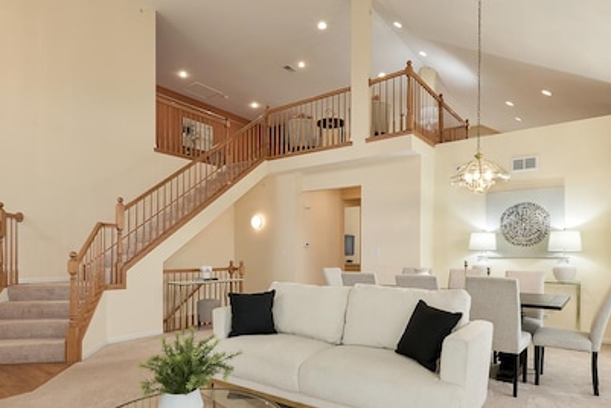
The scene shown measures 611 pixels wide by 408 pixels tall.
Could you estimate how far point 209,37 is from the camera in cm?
809

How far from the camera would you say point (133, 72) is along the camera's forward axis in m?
6.93

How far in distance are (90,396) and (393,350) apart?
2488 millimetres

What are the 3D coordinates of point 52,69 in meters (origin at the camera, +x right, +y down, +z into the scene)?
(-3.56, -1.85, 5.96)

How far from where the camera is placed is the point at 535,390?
3.40 metres

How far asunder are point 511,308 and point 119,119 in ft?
20.2

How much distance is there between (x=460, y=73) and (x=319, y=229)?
12.7 ft

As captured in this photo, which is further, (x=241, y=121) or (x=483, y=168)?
(x=241, y=121)

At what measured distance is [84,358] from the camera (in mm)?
4307

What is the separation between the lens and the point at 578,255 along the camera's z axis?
18.1ft

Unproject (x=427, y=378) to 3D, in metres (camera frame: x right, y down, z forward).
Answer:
(0.69, 1.00, 2.25)

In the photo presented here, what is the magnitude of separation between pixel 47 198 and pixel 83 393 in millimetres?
3468

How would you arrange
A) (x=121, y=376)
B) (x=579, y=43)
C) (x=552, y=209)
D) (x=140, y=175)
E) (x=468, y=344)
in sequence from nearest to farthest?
1. (x=468, y=344)
2. (x=121, y=376)
3. (x=579, y=43)
4. (x=552, y=209)
5. (x=140, y=175)

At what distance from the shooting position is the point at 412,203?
6545 mm

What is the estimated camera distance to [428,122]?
28.2 ft

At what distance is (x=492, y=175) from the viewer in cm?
482

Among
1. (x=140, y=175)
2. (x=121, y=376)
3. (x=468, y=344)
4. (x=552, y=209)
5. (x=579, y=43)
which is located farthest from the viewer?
(x=140, y=175)

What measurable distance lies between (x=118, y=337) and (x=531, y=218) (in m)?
5.83

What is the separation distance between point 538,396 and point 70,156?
254 inches

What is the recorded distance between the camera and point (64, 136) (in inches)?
236

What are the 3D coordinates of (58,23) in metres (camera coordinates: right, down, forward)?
(-3.52, -2.52, 6.10)

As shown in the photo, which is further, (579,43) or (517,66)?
(517,66)

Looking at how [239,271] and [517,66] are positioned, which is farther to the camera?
[239,271]
